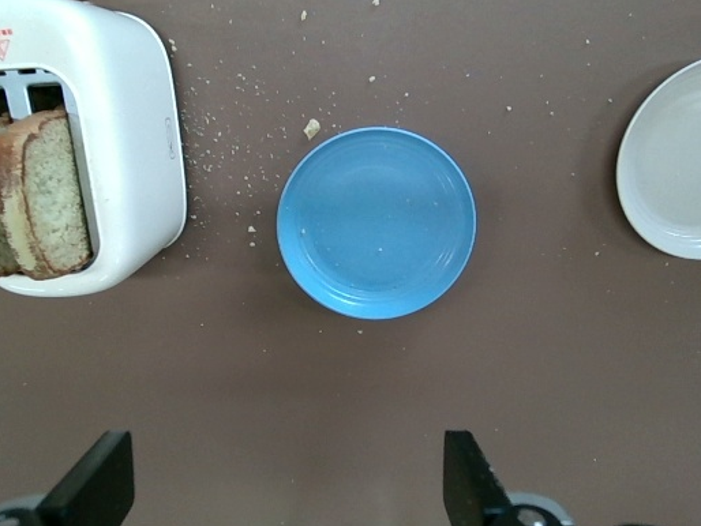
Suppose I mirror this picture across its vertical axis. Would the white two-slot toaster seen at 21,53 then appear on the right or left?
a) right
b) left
a

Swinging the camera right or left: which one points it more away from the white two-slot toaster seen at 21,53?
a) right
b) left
a

